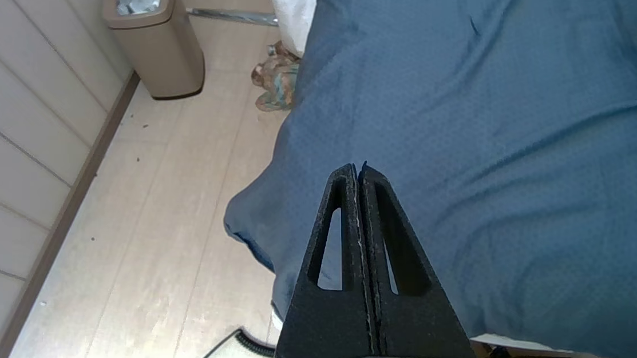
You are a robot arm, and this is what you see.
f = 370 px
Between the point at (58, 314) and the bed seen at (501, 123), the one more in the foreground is the bed seen at (501, 123).
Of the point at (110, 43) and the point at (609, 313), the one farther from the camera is the point at (110, 43).
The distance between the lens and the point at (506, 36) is 44.7 centimetres.
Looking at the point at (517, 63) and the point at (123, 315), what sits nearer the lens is the point at (517, 63).
